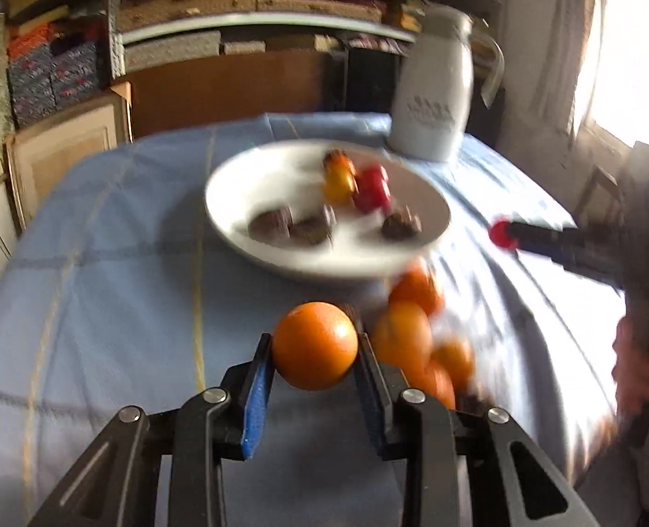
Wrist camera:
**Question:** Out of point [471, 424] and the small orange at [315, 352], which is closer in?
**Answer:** point [471, 424]

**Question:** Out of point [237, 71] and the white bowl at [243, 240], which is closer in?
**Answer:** the white bowl at [243, 240]

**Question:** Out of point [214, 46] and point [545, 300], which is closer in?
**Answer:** point [545, 300]

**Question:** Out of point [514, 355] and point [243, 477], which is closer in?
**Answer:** point [243, 477]

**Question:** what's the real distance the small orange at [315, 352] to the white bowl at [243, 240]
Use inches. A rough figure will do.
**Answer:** 5 in

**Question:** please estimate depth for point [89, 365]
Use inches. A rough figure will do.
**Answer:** 6 in

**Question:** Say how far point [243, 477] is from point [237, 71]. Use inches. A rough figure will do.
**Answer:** 47 in

